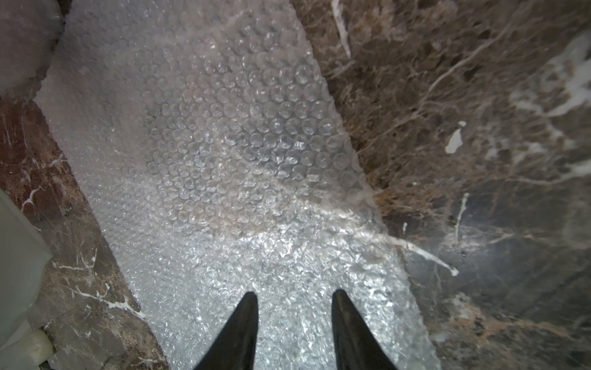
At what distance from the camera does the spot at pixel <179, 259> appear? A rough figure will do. about 21cm
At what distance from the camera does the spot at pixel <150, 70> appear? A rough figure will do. about 17cm
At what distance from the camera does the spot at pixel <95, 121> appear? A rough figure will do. about 21cm
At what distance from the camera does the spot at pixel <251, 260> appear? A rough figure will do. about 17cm
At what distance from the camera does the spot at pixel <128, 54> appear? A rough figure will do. about 18cm
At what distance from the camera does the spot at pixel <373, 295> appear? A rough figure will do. about 14cm
